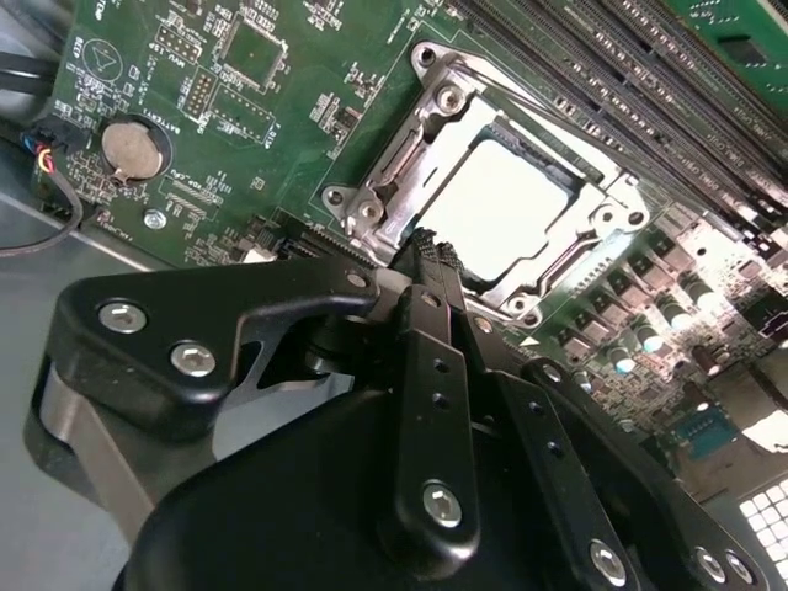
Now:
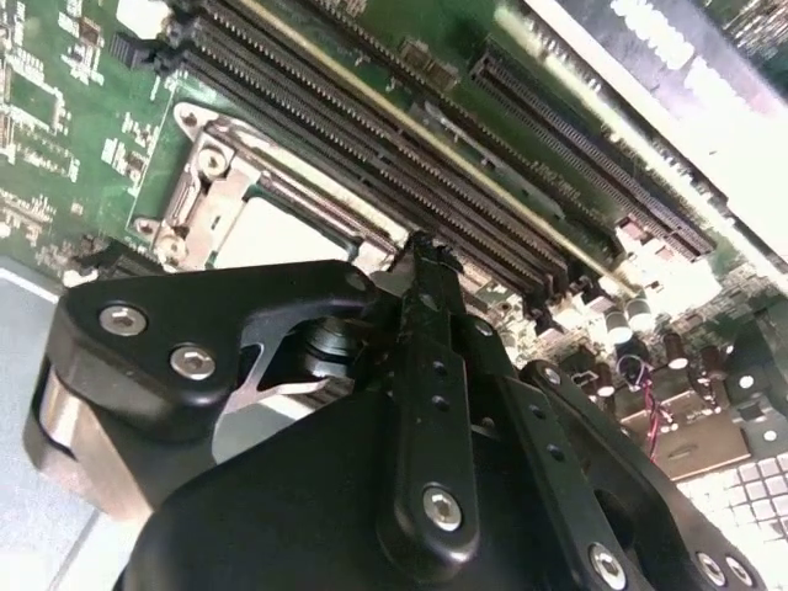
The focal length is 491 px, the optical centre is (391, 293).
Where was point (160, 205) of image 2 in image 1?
[359, 167]
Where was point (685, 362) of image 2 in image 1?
out of view
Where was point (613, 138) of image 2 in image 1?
out of view
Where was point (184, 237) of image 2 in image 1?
[386, 199]
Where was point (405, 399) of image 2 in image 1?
on the gripper
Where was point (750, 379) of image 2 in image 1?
out of view
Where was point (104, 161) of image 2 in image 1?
[310, 121]
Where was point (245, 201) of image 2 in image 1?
[472, 147]
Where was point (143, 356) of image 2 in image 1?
on the gripper
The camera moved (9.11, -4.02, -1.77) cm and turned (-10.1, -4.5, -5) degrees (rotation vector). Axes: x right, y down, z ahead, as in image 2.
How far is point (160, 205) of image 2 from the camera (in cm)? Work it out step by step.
Same point in image 1: (359, 167)
Lens distortion: small
With the camera's turn undone = (359, 167) rotated by (10.1, 4.5, 5) degrees = (413, 69)
Shift in x = 413 - 160 = 253 px
Pixels from centre = 413 - 391 = 22 px
Depth = (focal length * move right - pixels from centre * move ahead) / shift = (491 * 9.11 - 22 * (-1.77)) / 253 = (4473.01 - (-38.94)) / 253 = 4511.95 / 253 = 17.8 cm
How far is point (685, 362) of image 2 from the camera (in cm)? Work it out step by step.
Same point in image 1: out of view, so can't triangulate
Depth ~ 17.2 cm
